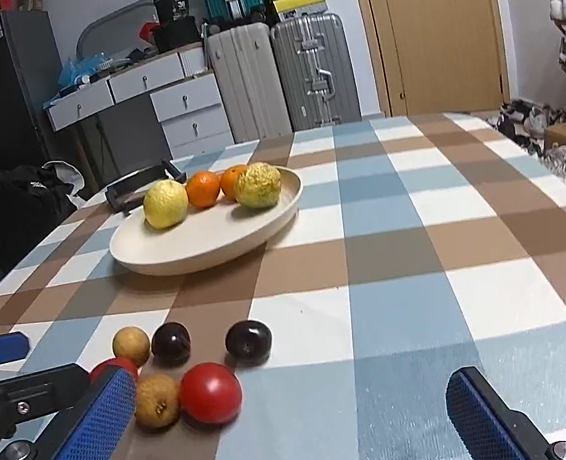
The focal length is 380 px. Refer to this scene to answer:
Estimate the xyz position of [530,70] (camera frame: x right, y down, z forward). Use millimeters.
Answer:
(1552, -1064, 1873)

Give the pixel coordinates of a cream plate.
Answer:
(206, 246)

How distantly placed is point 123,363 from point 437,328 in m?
0.180

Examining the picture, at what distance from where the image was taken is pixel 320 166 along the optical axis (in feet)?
1.509

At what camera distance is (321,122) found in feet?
5.887

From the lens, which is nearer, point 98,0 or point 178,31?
point 178,31

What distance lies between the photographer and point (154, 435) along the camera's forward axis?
166mm

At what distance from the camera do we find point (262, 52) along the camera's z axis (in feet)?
5.429

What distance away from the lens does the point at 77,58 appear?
200.0 centimetres

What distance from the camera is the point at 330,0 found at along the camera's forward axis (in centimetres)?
194.1

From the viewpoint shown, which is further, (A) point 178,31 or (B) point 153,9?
(B) point 153,9

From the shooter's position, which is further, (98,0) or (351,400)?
(98,0)

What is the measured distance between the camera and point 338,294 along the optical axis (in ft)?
0.772

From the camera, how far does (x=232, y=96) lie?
1758 millimetres

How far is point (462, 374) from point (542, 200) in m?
0.261

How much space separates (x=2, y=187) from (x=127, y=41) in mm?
1651

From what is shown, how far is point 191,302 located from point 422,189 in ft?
0.766

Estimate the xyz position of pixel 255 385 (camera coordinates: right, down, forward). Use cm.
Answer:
(-1.5, 8.1, 18.4)
